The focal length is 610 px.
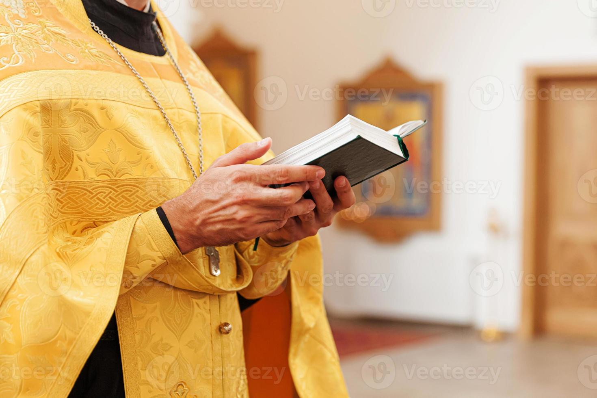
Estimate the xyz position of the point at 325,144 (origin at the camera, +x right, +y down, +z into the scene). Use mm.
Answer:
(47, -95, 1067)

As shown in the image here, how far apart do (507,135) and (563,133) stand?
1.80 ft

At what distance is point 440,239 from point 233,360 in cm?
533

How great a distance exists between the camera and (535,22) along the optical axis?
19.2ft

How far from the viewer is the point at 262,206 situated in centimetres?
106

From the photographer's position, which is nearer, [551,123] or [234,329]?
[234,329]

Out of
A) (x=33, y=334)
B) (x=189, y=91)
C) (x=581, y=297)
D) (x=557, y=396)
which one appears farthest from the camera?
(x=581, y=297)

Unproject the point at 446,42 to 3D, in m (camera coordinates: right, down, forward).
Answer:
(1.52, -1.61, 6.22)

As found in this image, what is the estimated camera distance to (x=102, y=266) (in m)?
1.06

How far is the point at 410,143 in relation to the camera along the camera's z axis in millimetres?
6387

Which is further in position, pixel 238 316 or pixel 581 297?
pixel 581 297

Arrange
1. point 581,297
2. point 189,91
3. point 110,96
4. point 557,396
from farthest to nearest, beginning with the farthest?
1. point 581,297
2. point 557,396
3. point 189,91
4. point 110,96

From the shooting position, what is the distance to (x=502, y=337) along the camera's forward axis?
6031 millimetres

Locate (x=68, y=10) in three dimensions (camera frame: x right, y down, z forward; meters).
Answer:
(-0.48, -0.39, 1.25)

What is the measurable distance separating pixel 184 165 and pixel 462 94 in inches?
210

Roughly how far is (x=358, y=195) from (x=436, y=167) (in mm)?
928

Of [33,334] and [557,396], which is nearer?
[33,334]

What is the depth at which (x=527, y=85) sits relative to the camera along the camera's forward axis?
597 cm

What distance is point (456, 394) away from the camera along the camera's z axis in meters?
4.46

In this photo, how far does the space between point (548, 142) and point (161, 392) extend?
569 centimetres

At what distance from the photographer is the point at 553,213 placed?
240 inches

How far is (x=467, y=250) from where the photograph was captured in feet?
20.6

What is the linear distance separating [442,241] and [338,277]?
1.22 m
